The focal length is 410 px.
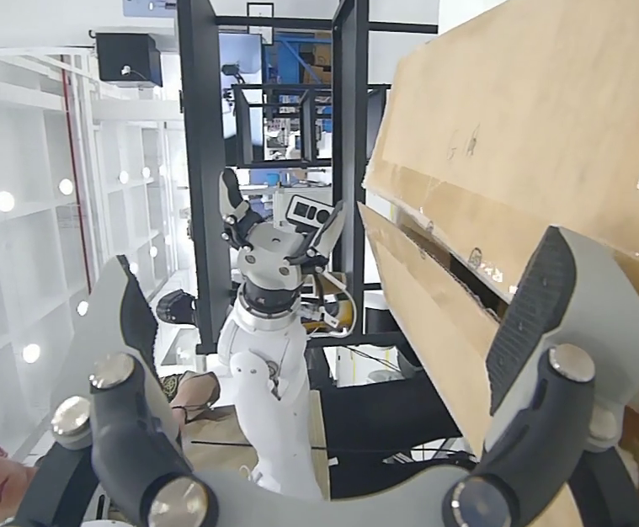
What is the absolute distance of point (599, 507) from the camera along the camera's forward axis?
0.072m

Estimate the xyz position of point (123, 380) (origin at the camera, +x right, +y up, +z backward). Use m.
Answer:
(-0.036, -0.022, -0.081)

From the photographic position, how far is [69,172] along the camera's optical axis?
4.572 meters

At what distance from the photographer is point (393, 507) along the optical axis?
61mm

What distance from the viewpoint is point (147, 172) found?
532.2 cm

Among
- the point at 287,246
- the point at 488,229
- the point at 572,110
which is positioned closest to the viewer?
the point at 572,110

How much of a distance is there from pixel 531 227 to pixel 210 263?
788 mm

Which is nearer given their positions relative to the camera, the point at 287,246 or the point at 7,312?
the point at 287,246

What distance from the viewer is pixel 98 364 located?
0.275ft

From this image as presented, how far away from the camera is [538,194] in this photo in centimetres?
12.4

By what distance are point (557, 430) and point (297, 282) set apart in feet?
1.247

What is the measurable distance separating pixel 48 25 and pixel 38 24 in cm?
7.7

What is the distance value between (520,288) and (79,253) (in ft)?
17.785

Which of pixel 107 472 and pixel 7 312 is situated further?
pixel 7 312

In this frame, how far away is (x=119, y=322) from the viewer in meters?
0.097

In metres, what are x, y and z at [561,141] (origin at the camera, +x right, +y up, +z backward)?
(0.074, 0.036, -0.116)

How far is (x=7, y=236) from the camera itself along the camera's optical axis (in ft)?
12.761

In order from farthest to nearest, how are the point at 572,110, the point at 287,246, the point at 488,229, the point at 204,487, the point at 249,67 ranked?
the point at 249,67
the point at 287,246
the point at 488,229
the point at 572,110
the point at 204,487

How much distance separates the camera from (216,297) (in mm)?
906

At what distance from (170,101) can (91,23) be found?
1.366 metres

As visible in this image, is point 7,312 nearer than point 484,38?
No

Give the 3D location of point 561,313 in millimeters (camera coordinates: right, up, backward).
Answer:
(47, -11, -78)

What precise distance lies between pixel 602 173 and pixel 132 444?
0.394 ft
